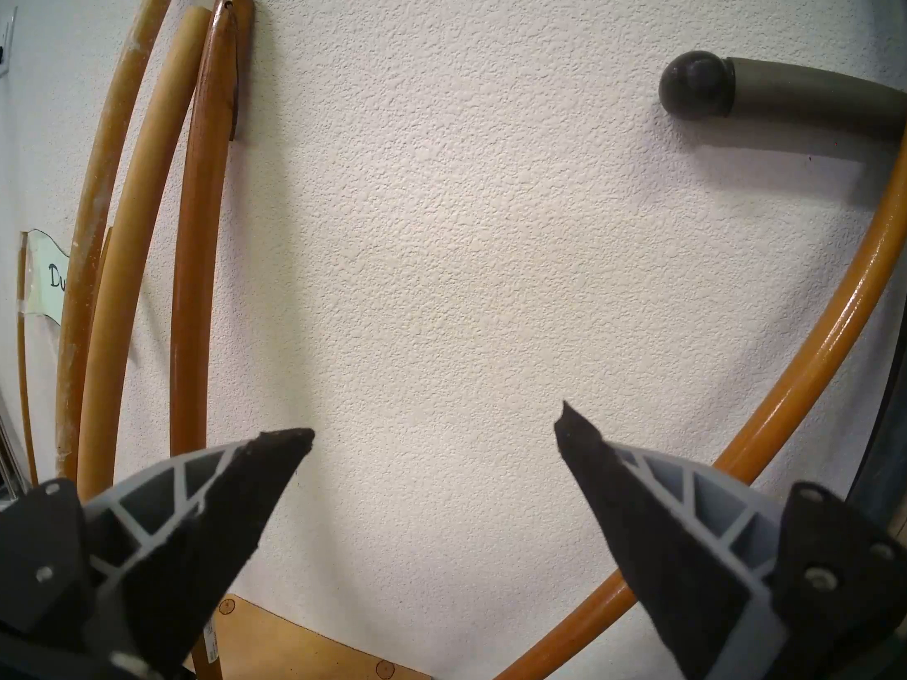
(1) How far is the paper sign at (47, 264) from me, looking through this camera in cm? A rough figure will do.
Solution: Roughly 49 centimeters from the viewpoint.
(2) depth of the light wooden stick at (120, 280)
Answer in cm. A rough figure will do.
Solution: Close to 29 centimeters.
